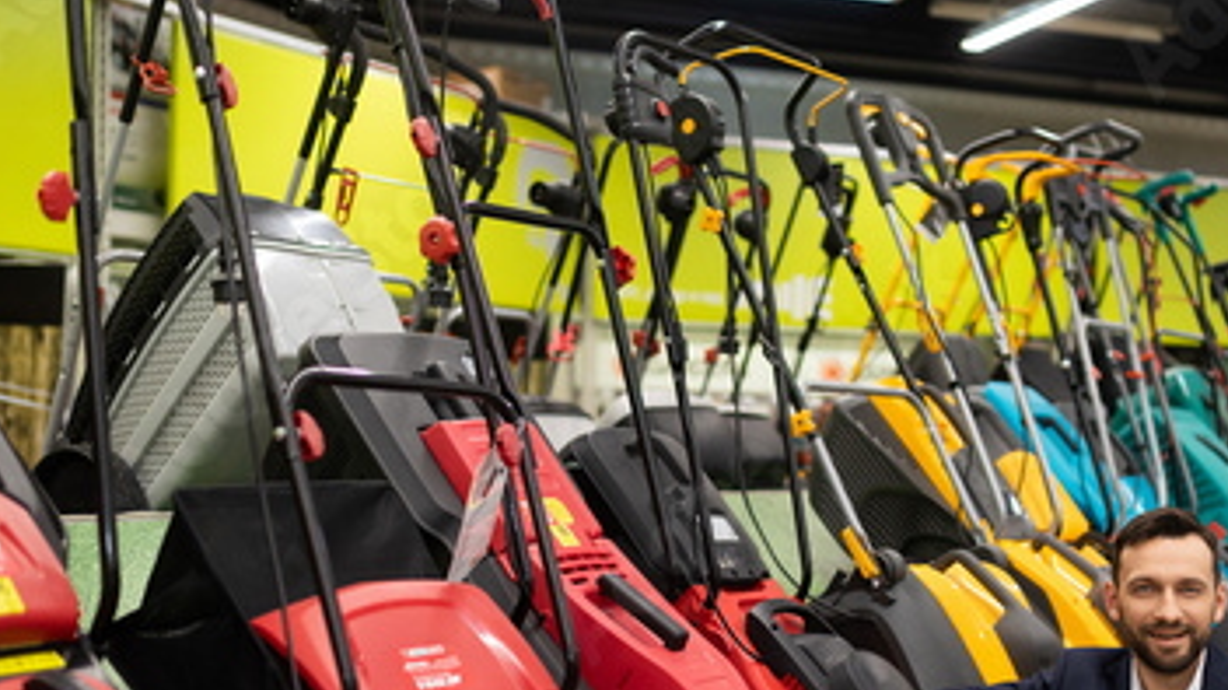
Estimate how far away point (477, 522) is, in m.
1.544
